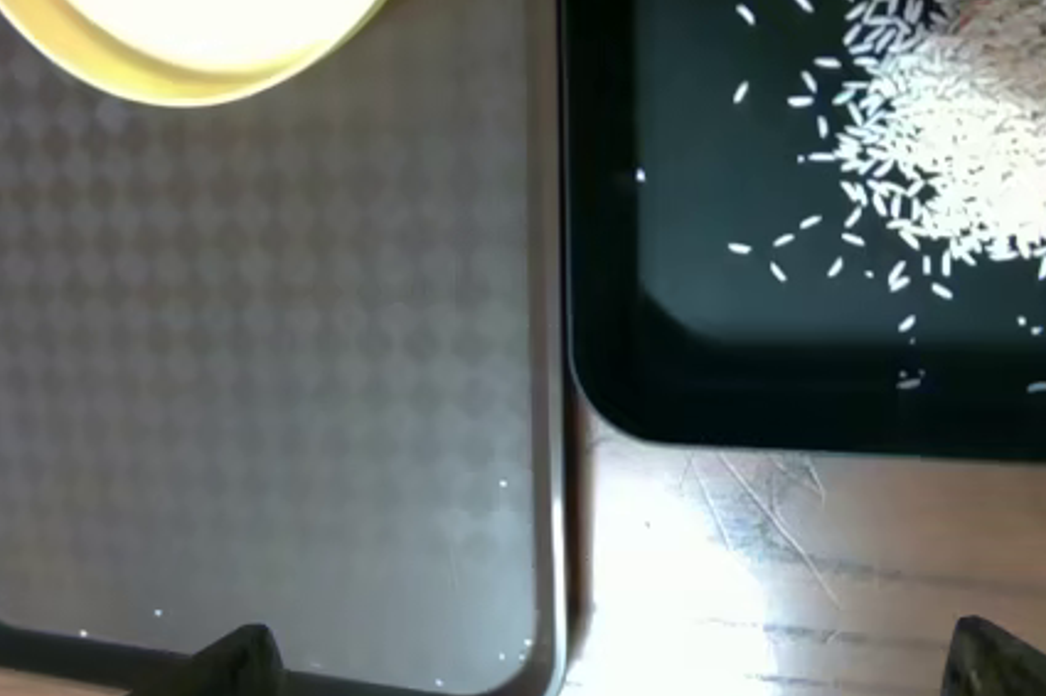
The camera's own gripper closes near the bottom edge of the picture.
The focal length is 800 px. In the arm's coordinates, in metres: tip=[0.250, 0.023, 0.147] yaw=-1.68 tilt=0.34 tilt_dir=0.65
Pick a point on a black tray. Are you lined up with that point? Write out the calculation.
Black tray: at (739, 357)
Spot straight below the gripper: (710, 450)
Offset right in the image ≈ 0.004 m
Offset up in the image ≈ 0.020 m
Image right, in the arm's axes = (cos(yaw), sin(yaw)) = (cos(-1.68), sin(-1.68)) = (-0.109, -0.994)
Image up, in the arm's axes = (-sin(yaw), cos(yaw)) = (0.994, -0.109)
Move = offset right × image right + offset up × image up = 0.004 × (-0.109, -0.994) + 0.020 × (0.994, -0.109) = (0.019, -0.006) m
Goal = tip + move = (0.250, 0.023) + (0.019, -0.006) = (0.269, 0.017) m
Distance to move = √(0.019² + (-0.006)²) = 0.01992 m
Lined up (within 0.02 m)? 0.01992 < 0.02, so yes
